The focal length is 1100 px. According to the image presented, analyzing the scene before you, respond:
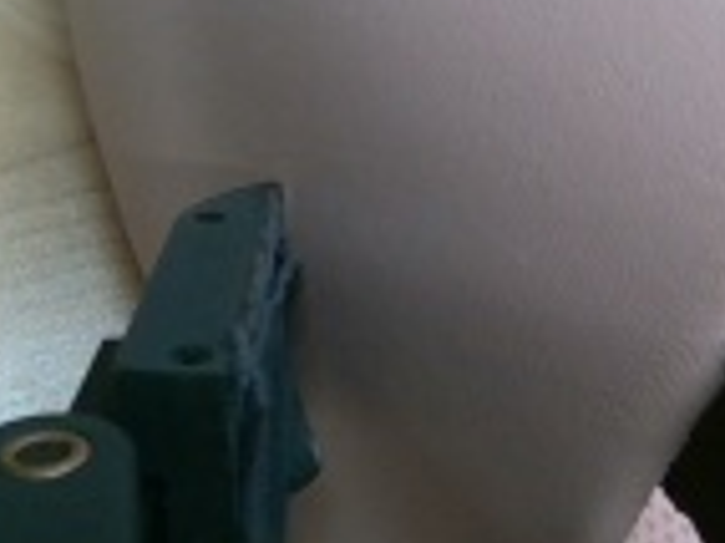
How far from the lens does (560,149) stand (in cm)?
8.5

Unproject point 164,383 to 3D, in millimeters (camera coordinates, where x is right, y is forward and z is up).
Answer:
(-13, 73, -7)

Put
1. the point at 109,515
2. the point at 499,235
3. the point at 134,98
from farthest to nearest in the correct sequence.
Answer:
the point at 134,98
the point at 499,235
the point at 109,515

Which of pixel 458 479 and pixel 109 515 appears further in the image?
pixel 458 479

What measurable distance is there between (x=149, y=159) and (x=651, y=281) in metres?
0.057

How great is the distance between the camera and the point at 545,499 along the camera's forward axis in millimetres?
84

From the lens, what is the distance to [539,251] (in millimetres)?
84

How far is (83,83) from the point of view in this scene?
0.453 ft

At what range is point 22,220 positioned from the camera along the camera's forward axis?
0.433 feet

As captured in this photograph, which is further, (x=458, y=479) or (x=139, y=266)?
(x=139, y=266)

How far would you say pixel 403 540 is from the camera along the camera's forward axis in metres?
0.096

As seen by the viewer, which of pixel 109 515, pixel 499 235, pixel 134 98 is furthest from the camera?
pixel 134 98

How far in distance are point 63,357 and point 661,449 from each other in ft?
0.242

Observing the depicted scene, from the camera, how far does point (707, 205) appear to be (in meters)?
0.079

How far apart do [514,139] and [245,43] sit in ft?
0.099

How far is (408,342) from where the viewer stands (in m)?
0.092

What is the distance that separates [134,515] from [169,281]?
0.023 m

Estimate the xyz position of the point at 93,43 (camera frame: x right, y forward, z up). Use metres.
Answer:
(-0.032, 0.132, 0.027)

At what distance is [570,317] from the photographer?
3.24 inches

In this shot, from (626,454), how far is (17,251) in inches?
3.14

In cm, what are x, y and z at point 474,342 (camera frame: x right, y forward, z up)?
(0.9, 8.7, -0.6)

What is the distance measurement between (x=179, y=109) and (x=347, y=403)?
3.5 cm
